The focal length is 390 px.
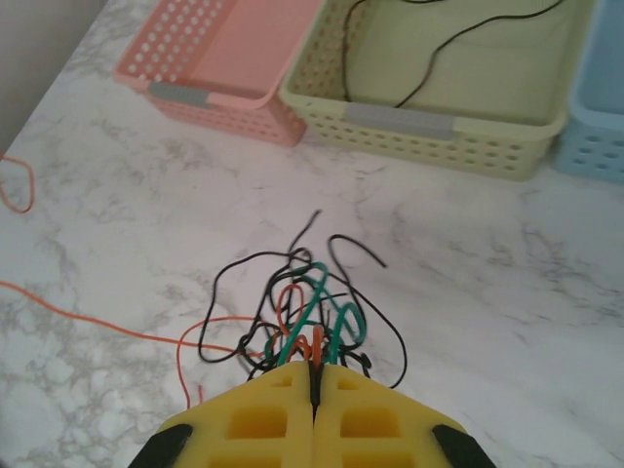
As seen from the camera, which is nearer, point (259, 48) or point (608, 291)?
point (608, 291)

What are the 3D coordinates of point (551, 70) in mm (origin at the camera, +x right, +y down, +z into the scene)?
(209, -145, 333)

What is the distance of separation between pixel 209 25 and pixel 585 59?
42.4 centimetres

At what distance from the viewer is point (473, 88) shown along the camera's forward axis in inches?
13.84

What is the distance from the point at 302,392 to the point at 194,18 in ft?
1.70

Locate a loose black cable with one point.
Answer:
[435,57]

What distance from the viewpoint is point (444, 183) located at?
33.2cm

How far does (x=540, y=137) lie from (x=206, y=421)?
9.87 inches

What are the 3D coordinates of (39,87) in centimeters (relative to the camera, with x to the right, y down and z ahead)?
(-45.1, -24.8, 63.1)

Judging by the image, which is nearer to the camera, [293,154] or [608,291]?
[608,291]

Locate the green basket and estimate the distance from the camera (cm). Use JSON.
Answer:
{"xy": [400, 122], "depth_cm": 27.1}

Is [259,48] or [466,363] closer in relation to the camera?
[466,363]

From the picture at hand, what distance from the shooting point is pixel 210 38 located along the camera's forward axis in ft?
1.63

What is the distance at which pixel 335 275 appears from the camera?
0.33m

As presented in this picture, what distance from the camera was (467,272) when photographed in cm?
30.0

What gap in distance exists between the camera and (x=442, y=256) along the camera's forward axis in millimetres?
311

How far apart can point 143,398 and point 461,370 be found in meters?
0.28

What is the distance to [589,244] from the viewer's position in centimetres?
27.9

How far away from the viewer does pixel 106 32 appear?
60.4cm
